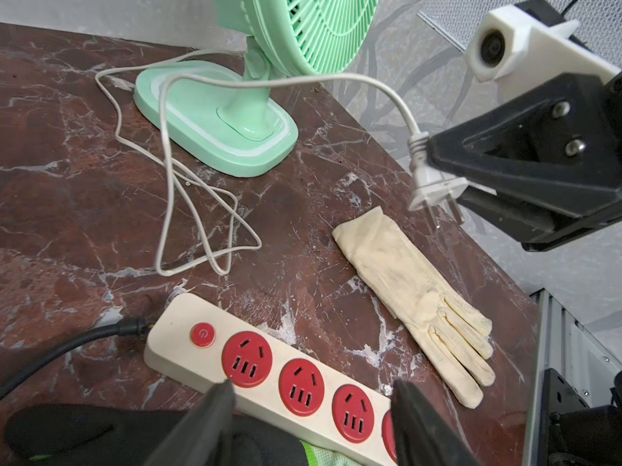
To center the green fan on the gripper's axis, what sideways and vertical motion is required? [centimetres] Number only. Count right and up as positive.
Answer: -0.7, 12.8
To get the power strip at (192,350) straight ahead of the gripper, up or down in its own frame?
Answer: down
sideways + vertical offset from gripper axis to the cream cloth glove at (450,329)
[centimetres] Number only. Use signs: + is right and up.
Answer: 17.4, -17.2
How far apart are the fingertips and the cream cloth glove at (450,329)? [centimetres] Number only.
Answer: 32.0
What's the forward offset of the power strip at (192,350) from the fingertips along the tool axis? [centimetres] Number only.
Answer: 7.6
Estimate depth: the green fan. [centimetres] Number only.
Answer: 23.9
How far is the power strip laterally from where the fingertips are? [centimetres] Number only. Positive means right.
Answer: -8.1
